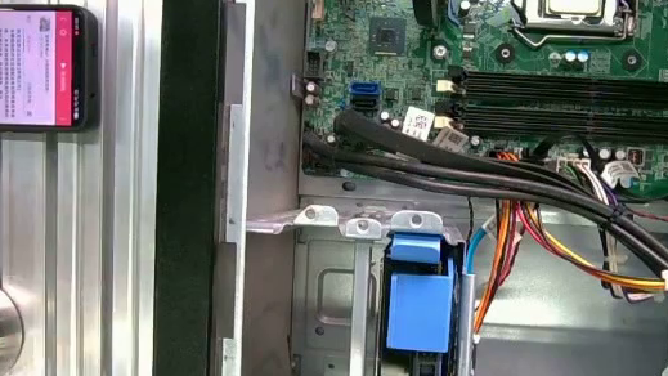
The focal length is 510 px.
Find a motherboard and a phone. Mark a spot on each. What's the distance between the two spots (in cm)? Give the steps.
Motherboard: at (528, 30), depth ≈ 30.3 cm
Phone: at (44, 43), depth ≈ 32.5 cm
Difference across the image ≈ 30.6 cm
Depth difference = 32.5 - 30.3 = 2.2 cm
Total distance = sqrt(difference across the image^2 + depth difference^2) = sqrt(30.6^2 + 2.2^2) = 30.7 cm
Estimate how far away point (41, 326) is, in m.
0.351
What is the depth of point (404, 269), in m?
0.175
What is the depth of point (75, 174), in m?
0.342
